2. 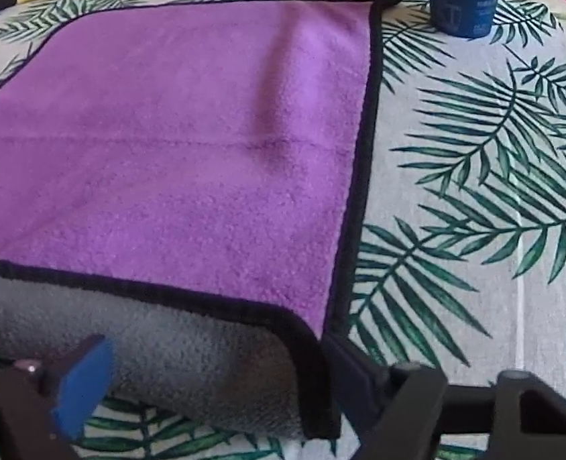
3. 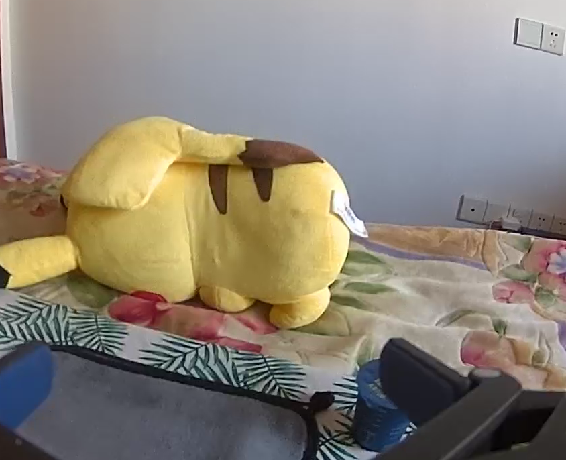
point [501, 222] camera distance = 155.2 cm
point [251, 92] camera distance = 157.2 cm
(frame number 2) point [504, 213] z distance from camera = 21.5 cm
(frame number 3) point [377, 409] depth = 39.4 cm
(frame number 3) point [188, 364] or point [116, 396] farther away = point [188, 364]
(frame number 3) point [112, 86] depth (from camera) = 165.4 cm
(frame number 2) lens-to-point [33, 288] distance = 18.6 cm
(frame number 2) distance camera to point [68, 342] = 16.6 cm
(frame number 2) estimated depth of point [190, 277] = 19.9 cm
